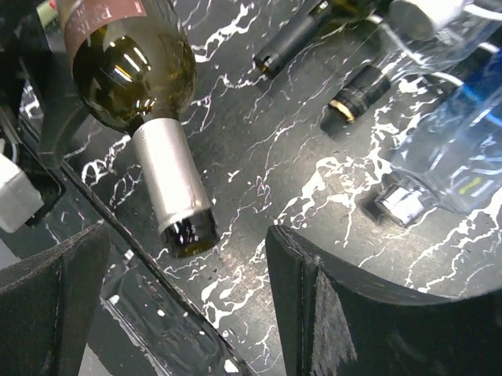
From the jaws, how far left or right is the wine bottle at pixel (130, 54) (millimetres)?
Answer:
left by 30 mm
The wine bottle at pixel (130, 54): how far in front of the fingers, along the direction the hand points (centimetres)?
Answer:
around 8.4 cm
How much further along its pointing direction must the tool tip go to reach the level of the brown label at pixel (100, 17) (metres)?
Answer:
around 0.102 m
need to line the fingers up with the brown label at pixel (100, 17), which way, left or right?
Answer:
left
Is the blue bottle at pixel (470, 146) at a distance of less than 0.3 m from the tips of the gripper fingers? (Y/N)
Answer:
Y
